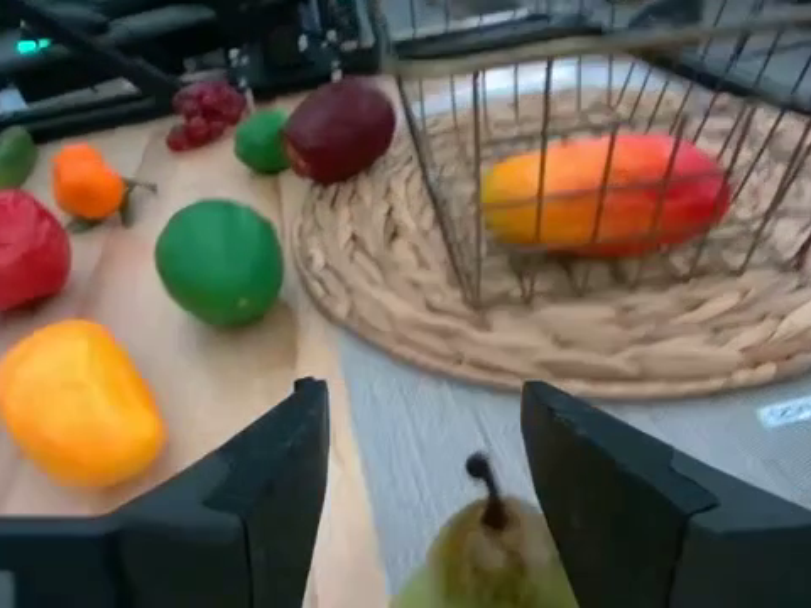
Input: Rotate this image 180 degrees: would the produce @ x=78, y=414 then appear lower than the fruit @ x=218, y=244?
A) yes B) no
Output: B
Input: If you cropped inward from the right edge of this photo, which would be cut off first, the fruit @ x=218, y=244 or the produce?
A) the fruit B) the produce
Output: A
Input: In image terms, which way, left or right, should the gripper shift to go from the fruit @ x=218, y=244 over to the produce?
A) left B) right
Output: A
